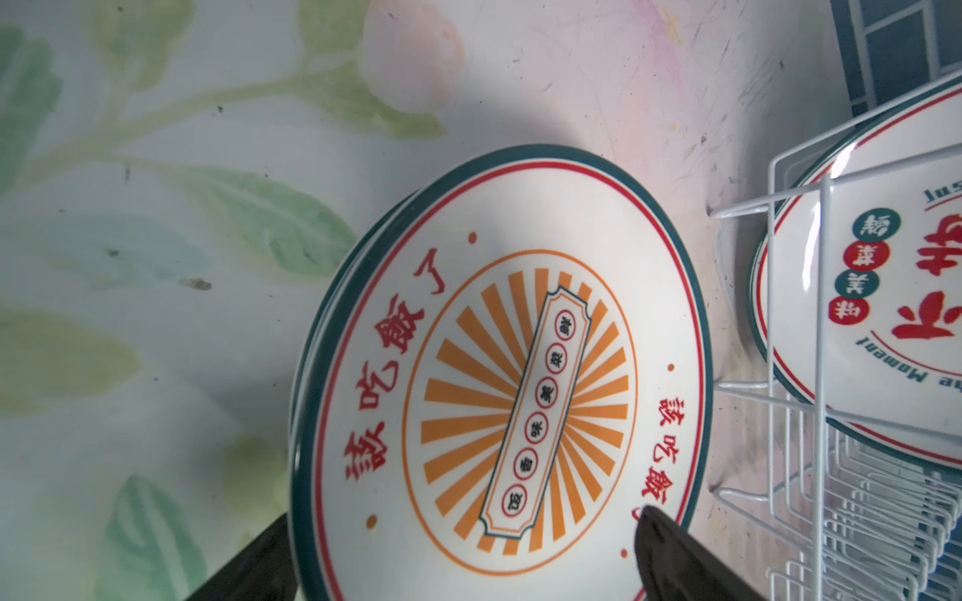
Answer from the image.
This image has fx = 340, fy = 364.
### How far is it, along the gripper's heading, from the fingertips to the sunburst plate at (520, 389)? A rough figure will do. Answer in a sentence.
For the fingertips to be even with the sunburst plate at (520, 389), the arm must advance 41 millimeters.

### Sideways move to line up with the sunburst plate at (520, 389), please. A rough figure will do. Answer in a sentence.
Measured sideways from the fingers, the position of the sunburst plate at (520, 389) is 21 millimeters right.

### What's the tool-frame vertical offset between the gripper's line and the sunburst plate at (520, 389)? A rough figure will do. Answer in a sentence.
In the wrist camera image, the vertical offset of the sunburst plate at (520, 389) from the gripper's pointing line is 12 millimeters up.

